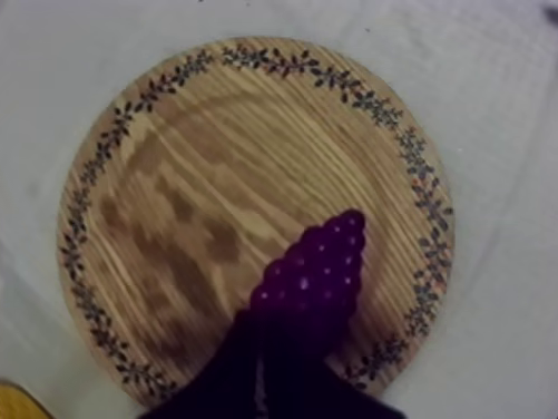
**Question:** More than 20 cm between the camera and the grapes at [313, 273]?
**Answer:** Yes

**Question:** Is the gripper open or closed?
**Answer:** Closed or nearly closed, at the purple object

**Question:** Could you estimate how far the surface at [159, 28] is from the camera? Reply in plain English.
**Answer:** The surface at [159, 28] lies at roughly 37.8 cm from the camera.

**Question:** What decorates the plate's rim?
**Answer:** A ring of dark leafy sprigs

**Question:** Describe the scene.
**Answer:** A round wooden plate with a leafy border sits on a pale surface. A purple, bumpy toy that looks like a bunch of grapes is over the plate, next to the dark gripper at the bottom of the view. Part of a yellow object shows in the lower left corner.

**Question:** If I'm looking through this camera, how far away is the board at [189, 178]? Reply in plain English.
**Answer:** The distance from the camera to the board at [189, 178] is 35.3 cm.

